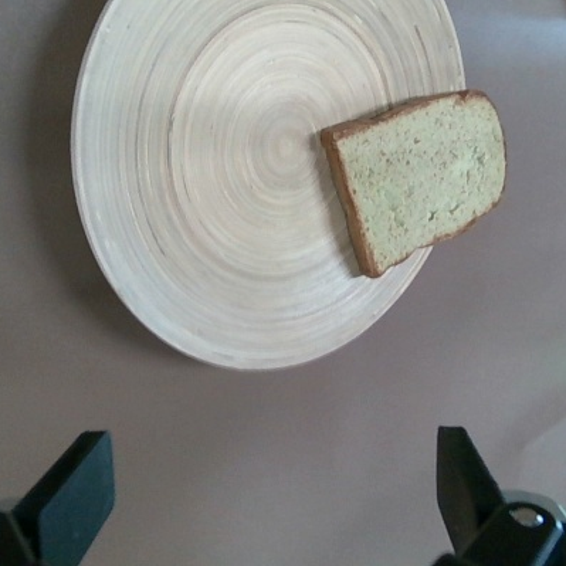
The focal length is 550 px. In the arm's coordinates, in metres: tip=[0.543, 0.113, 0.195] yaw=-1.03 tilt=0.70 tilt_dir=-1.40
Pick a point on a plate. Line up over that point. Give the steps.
Plate: pixel (281, 19)
Going straight down, the gripper lands at: (79, 258)
Gap right in the image ≈ 0.138 m
Gap up in the image ≈ 0.129 m
Image right, in the arm's axes = (cos(yaw), sin(yaw)) = (cos(-1.03), sin(-1.03)) = (0.515, -0.857)
Image up, in the arm's axes = (-sin(yaw), cos(yaw)) = (0.857, 0.515)
Move = gap right × image right + gap up × image up = 0.138 × (0.515, -0.857) + 0.129 × (0.857, 0.515) = (0.182, -0.052) m
Goal = tip + move = (0.543, 0.113) + (0.182, -0.052) = (0.725, 0.061) m
Length of the move = √(0.182² + (-0.052)²) = 0.189 m
Already lined up (within 0.02 m)? 0.189 ≥ 0.02, so no
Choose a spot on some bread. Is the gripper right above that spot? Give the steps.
Bread: pixel (419, 169)
Going straight down, the gripper lands at: (79, 258)
Gap right in the image ≈ 0.237 m
Gap up in the image ≈ 0.024 m
Image right, in the arm's axes = (cos(yaw), sin(yaw)) = (cos(-1.03), sin(-1.03)) = (0.515, -0.857)
Image up, in the arm's axes = (-sin(yaw), cos(yaw)) = (0.857, 0.515)
Move = gap right × image right + gap up × image up = 0.237 × (0.515, -0.857) + 0.024 × (0.857, 0.515) = (0.143, -0.191) m
Goal = tip + move = (0.543, 0.113) + (0.143, -0.191) = (0.686, -0.078) m
Length of the move = √(0.143² + (-0.191)²) = 0.239 m
Lined up (within 0.02 m)? 0.239 ≥ 0.02, so no
